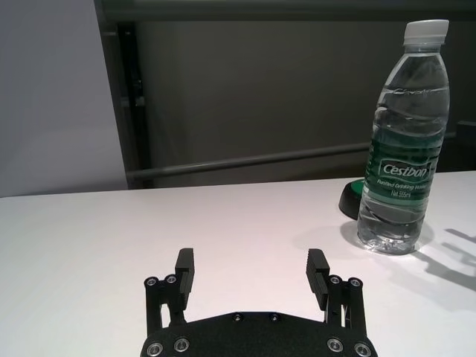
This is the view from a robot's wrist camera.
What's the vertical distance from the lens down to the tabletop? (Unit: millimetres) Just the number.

198

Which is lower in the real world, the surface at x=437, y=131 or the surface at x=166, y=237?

surface at x=166, y=237

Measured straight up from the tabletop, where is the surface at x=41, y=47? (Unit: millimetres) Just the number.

221

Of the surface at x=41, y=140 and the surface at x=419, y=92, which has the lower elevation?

surface at x=41, y=140

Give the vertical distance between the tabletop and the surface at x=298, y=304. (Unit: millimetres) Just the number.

0

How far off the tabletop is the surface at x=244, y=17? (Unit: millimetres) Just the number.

280

